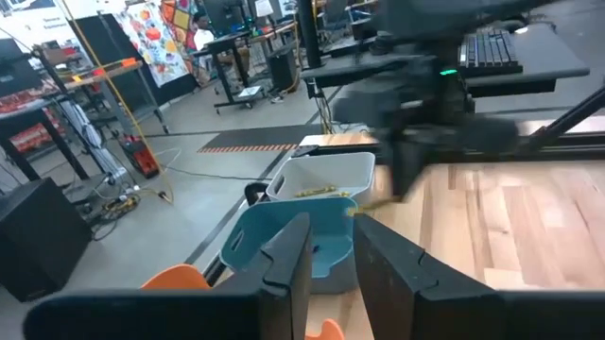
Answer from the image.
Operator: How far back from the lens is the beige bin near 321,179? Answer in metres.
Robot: 0.663 m
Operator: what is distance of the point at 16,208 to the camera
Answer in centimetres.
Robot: 180.5 cm
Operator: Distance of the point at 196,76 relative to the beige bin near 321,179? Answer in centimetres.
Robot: 574.9 cm
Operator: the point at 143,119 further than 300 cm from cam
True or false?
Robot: true
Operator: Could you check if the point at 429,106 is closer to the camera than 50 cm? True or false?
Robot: true
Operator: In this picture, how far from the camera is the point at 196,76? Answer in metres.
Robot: 5.704 m
